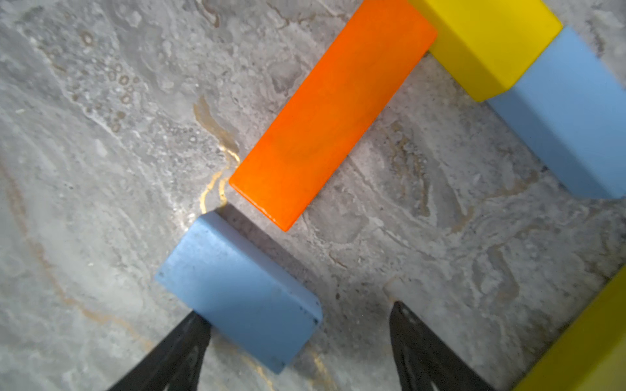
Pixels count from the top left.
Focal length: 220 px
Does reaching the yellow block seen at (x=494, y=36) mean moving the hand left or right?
right
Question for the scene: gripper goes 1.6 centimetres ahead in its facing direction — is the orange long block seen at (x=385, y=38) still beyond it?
yes
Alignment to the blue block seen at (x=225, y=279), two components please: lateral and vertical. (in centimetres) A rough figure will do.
left: 3 centimetres / up: 2 centimetres
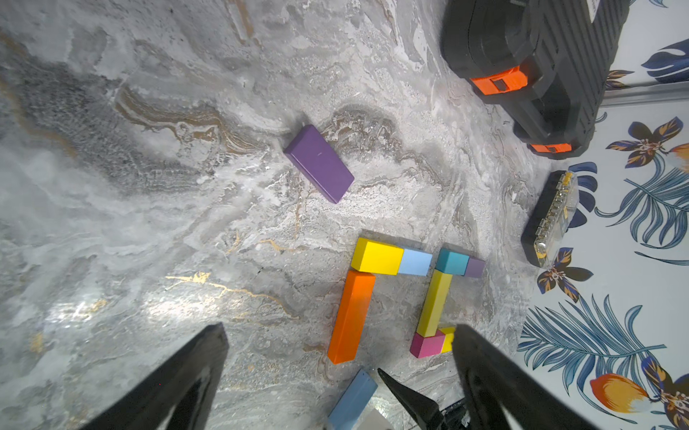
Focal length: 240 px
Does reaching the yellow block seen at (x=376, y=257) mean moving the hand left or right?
right
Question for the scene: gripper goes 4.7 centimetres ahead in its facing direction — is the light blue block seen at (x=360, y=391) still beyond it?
yes
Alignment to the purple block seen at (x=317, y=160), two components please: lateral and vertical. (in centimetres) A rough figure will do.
left: 2 centimetres / up: 3 centimetres
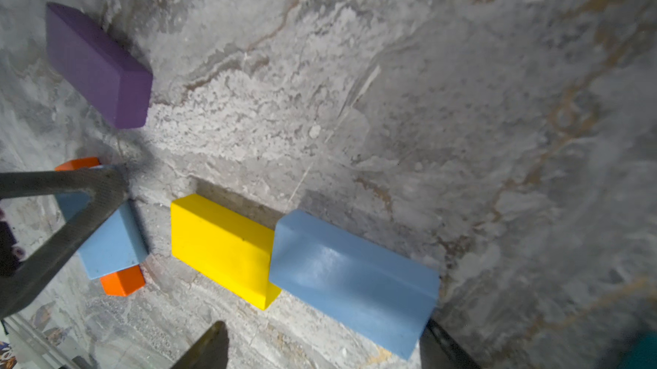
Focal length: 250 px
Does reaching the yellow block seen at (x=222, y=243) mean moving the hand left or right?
left
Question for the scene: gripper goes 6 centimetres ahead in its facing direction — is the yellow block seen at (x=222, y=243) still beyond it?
no
